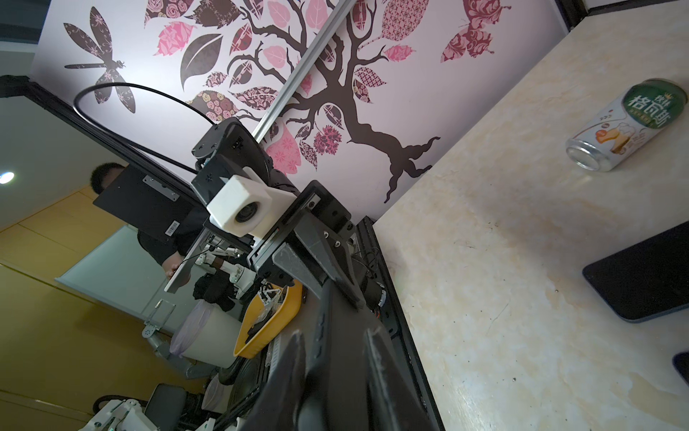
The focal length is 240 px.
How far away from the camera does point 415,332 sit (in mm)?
457

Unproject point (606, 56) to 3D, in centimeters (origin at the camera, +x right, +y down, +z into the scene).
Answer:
(52.8, -26.8, 46.7)

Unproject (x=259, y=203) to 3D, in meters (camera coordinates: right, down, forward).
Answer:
(-0.053, -0.001, 0.171)

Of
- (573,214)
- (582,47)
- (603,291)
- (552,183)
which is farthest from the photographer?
(582,47)

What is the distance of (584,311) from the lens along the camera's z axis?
29.8 centimetres

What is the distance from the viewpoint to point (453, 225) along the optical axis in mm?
526

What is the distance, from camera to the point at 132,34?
1.918 ft

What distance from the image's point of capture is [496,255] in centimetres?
41.9

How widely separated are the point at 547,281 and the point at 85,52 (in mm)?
1055

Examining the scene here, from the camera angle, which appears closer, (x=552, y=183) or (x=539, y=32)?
(x=552, y=183)

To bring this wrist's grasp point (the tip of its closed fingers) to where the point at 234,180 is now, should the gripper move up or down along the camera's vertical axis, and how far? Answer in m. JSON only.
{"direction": "up", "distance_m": 0.065}

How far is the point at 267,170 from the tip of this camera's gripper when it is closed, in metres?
0.224

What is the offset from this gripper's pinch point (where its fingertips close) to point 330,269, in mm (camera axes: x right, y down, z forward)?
(-2, -3, 96)

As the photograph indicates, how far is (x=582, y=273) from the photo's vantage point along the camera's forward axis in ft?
1.029

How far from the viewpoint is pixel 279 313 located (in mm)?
783

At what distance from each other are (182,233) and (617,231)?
1108 mm

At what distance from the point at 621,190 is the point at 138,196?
114.4 centimetres

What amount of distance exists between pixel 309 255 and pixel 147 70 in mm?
713

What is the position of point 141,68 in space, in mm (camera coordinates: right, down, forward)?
(-492, -325, 615)

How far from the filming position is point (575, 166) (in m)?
0.399

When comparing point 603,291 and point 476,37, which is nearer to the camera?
point 603,291

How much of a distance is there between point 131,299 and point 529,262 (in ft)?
11.372

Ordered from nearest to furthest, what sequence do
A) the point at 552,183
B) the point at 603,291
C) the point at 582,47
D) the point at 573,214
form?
the point at 603,291 → the point at 573,214 → the point at 552,183 → the point at 582,47

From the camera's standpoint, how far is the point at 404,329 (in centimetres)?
47.7

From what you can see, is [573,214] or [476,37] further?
[476,37]

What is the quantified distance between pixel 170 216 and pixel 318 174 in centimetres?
54.6

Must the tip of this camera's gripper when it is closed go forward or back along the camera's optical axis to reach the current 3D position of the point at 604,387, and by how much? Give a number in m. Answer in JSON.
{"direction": "forward", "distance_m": 0.161}
